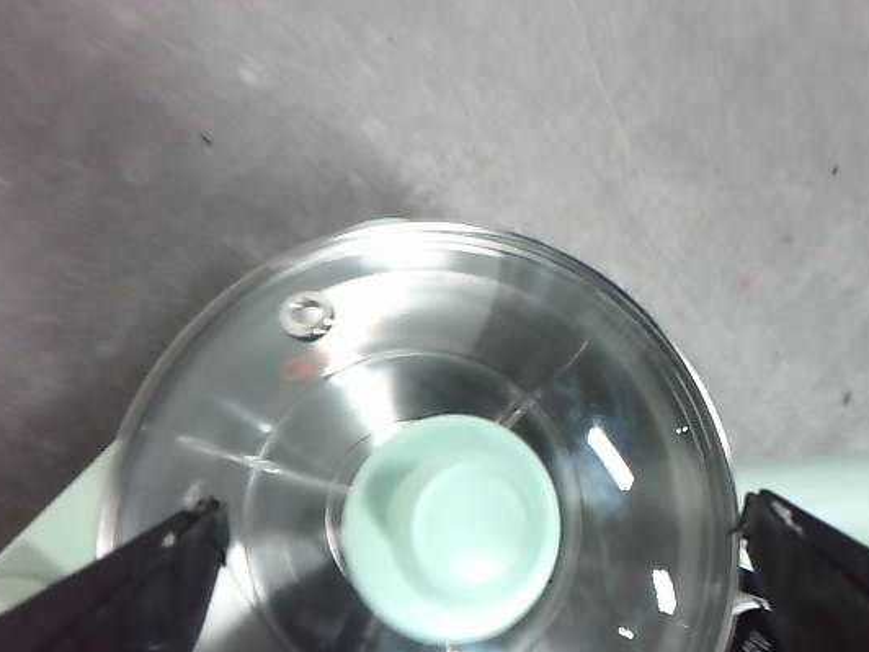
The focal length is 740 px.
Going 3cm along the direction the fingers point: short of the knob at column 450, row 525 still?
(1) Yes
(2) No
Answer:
(2)
